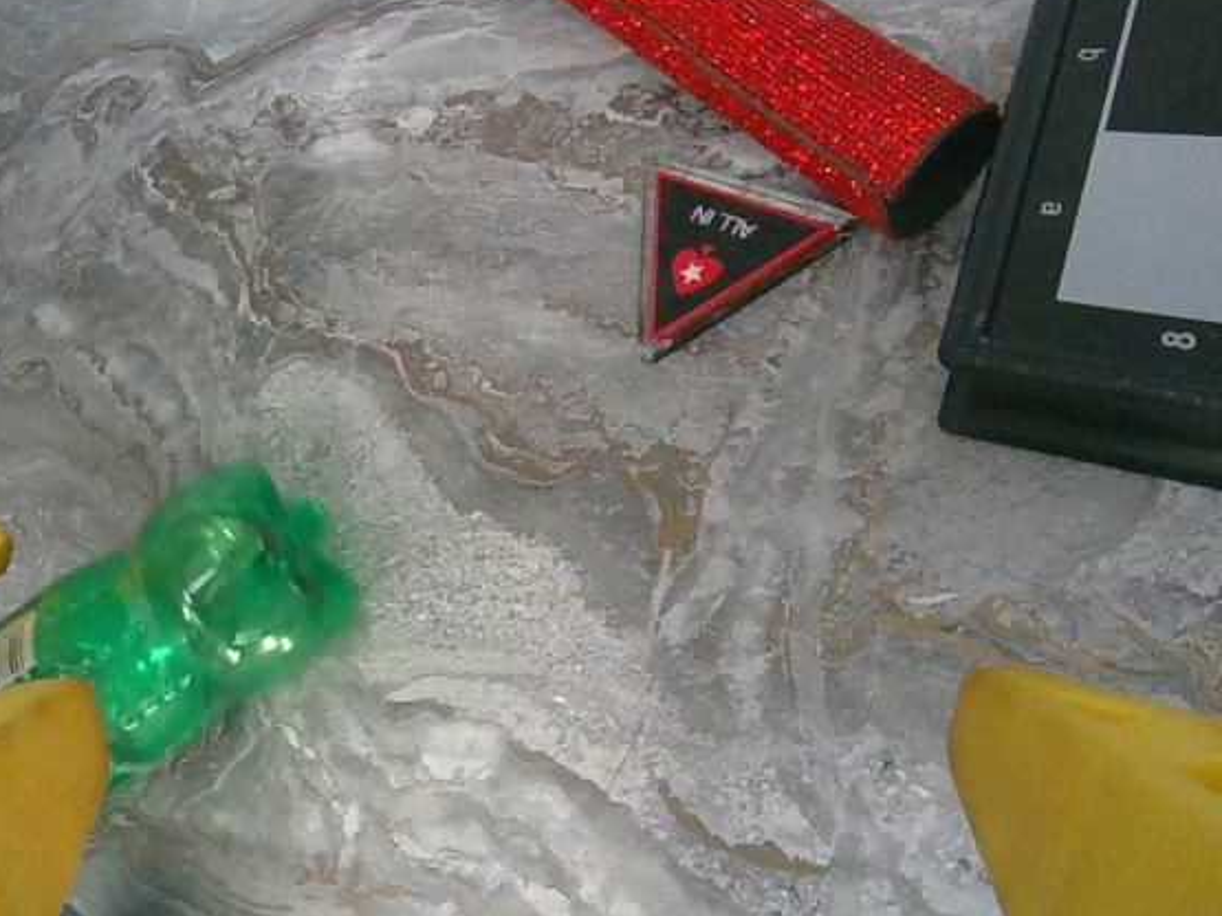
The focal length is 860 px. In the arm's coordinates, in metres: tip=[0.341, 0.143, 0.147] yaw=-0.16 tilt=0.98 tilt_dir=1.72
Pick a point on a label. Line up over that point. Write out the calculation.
Label: pixel (1, 661)
Where the gripper would land: (761, 775)
Gap right in the image ≈ -0.181 m
Gap up in the image ≈ 0.031 m
Image right, in the arm's axes = (cos(yaw), sin(yaw)) = (cos(-0.16), sin(-0.16)) = (0.987, -0.159)
Image up, in the arm's axes = (-sin(yaw), cos(yaw)) = (0.159, 0.987)
Move = gap right × image right + gap up × image up = -0.181 × (0.987, -0.159) + 0.031 × (0.159, 0.987) = (-0.174, 0.059) m
Target = tip + move = (0.341, 0.143) + (-0.174, 0.059) = (0.167, 0.202) m
Distance to move = √((-0.174)² + 0.059²) = 0.184 m
Lined up already (within 0.02 m)? 0.184 ≥ 0.02, so no
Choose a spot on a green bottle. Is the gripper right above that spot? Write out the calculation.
Green bottle: pixel (221, 602)
Where the gripper would land: (761, 775)
Gap right in the image ≈ -0.120 m
Gap up in the image ≈ 0.042 m
Image right, in the arm's axes = (cos(yaw), sin(yaw)) = (cos(-0.16), sin(-0.16)) = (0.987, -0.159)
Image up, in the arm's axes = (-sin(yaw), cos(yaw)) = (0.159, 0.987)
Move = gap right × image right + gap up × image up = -0.120 × (0.987, -0.159) + 0.042 × (0.159, 0.987) = (-0.112, 0.061) m
Target = tip + move = (0.341, 0.143) + (-0.112, 0.061) = (0.229, 0.204) m
Distance to move = √((-0.112)² + 0.061²) = 0.128 m
Lined up (within 0.02 m)? 0.128 ≥ 0.02, so no
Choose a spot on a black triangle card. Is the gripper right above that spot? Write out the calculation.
Black triangle card: pixel (725, 243)
Where the gripper would land: (761, 775)
Gap right in the image ≈ 0.012 m, ignoring height (the point only appears left of the landing spot because of the viewpoint)
Gap up in the image ≈ 0.138 m
Image right, in the arm's axes = (cos(yaw), sin(yaw)) = (cos(-0.16), sin(-0.16)) = (0.987, -0.159)
Image up, in the arm's axes = (-sin(yaw), cos(yaw)) = (0.159, 0.987)
Move = gap right × image right + gap up × image up = 0.012 × (0.987, -0.159) + 0.138 × (0.159, 0.987) = (0.034, 0.134) m
Target = tip + move = (0.341, 0.143) + (0.034, 0.134) = (0.375, 0.277) m
Distance to move = √(0.034² + 0.134²) = 0.138 m
Lined up (within 0.02 m)? 0.138 ≥ 0.02, so no
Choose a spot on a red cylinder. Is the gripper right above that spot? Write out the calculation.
Red cylinder: pixel (886, 133)
Where the gripper would land: (761, 775)
Gap right in the image ≈ 0.058 m
Gap up in the image ≈ 0.137 m
Image right, in the arm's axes = (cos(yaw), sin(yaw)) = (cos(-0.16), sin(-0.16)) = (0.987, -0.159)
Image up, in the arm's axes = (-sin(yaw), cos(yaw)) = (0.159, 0.987)
Move = gap right × image right + gap up × image up = 0.058 × (0.987, -0.159) + 0.137 × (0.159, 0.987) = (0.079, 0.126) m
Target = tip + move = (0.341, 0.143) + (0.079, 0.126) = (0.420, 0.269) m
Distance to move = √(0.079² + 0.126²) = 0.149 m
Lined up (within 0.02 m)? 0.149 ≥ 0.02, so no
